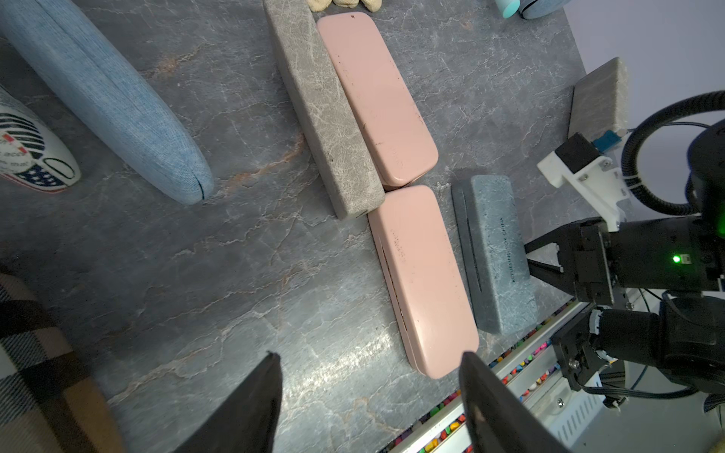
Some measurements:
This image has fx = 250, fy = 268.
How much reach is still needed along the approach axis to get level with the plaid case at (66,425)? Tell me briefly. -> The plaid case: 0.2 inches.
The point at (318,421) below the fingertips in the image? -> Yes.
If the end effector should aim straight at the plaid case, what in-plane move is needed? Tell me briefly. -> That's 5.7 inches left and 1.9 inches down.
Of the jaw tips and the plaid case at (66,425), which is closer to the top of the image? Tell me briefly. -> The jaw tips are nearer the top of the image than the plaid case at (66,425).
